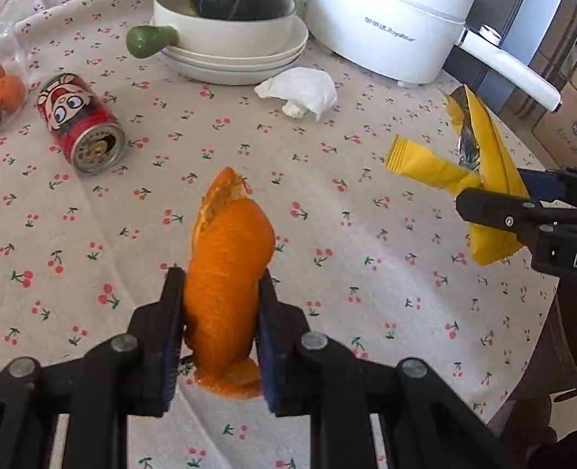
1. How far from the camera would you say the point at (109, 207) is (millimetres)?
The depth is 219 mm.
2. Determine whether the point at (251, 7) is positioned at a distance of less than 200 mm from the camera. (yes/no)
no
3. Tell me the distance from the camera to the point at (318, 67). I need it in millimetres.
373 mm, roughly.
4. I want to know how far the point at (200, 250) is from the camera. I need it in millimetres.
Its depth is about 102 mm.
